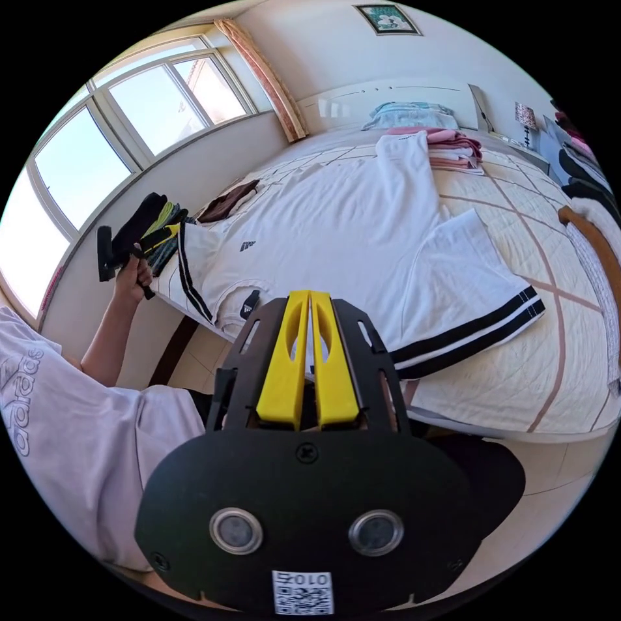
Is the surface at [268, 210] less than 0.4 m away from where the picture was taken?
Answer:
No
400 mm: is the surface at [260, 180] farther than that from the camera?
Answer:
Yes
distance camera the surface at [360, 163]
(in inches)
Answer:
Roughly 23.5 in
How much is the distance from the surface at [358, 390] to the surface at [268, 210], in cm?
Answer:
Roughly 65.9 cm
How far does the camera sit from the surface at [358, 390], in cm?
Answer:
Roughly 6.5 cm
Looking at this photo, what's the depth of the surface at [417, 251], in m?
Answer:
Roughly 0.262 m
